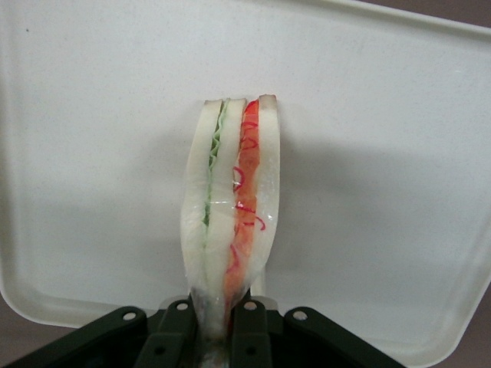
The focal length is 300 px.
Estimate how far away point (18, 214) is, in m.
0.220
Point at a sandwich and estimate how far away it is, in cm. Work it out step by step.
Position in the image: (229, 207)
Edges: (180, 231), (275, 231)
Apparent size = 275 - 180 = 95 px
True size ~ 4.3 cm
Distance = focal length * true size / apparent size = 300 * 4.3 / 95 = 13.6 cm
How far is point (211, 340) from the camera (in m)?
0.111
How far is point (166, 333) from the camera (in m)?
0.094
